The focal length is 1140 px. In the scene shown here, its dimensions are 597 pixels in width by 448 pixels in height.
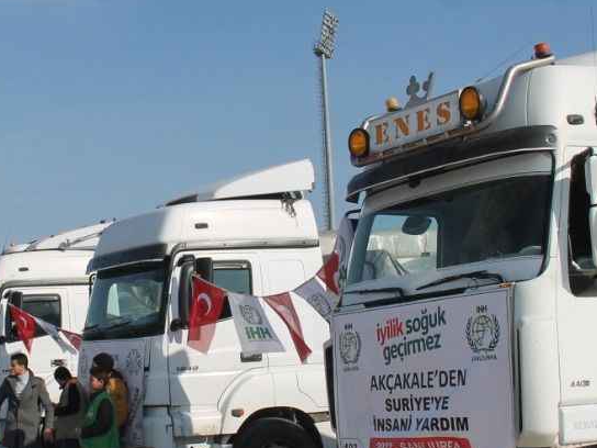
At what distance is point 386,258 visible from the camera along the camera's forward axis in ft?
27.2

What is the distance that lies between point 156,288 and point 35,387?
2.03 meters

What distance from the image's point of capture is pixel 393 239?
27.3 ft

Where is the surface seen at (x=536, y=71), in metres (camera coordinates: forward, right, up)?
(7.84, 1.56, 1.00)

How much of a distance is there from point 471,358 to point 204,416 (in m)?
4.51

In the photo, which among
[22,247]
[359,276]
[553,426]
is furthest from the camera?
[22,247]

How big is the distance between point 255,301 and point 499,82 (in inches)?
172

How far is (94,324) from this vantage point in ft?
41.0

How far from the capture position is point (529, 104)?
7747 mm

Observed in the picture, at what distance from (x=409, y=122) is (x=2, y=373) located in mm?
10333

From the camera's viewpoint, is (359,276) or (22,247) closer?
(359,276)

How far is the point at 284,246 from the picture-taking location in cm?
1240

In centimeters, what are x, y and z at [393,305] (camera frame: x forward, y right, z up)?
(792, 65, -56)

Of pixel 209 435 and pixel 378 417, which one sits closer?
pixel 378 417

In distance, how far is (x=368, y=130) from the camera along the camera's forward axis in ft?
28.5

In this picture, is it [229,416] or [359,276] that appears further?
[229,416]

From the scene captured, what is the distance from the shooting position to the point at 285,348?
11.8m

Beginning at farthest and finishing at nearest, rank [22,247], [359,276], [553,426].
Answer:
[22,247] > [359,276] > [553,426]

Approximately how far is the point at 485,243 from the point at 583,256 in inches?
24.5

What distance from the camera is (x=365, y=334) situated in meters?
8.16

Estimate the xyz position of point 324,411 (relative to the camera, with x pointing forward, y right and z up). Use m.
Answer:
(12.02, 0.27, -1.97)

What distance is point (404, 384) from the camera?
779cm

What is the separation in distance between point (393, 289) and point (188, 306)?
3.90 meters
